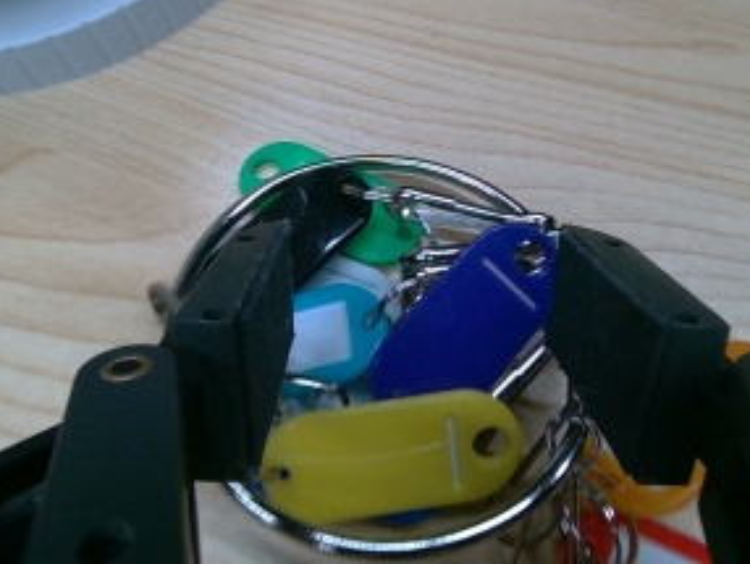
1. Tell me how long the blue key tag at column 452, row 344 is, end to end. Answer in centimetres. Digits only.
4.0
2. I'd like the real length of the yellow tag at column 371, row 460, please. Answer in centimetres. Digits only.
4.7
3. width of the yellow tag at column 371, row 460, in centimetres? Digits only.
1.9
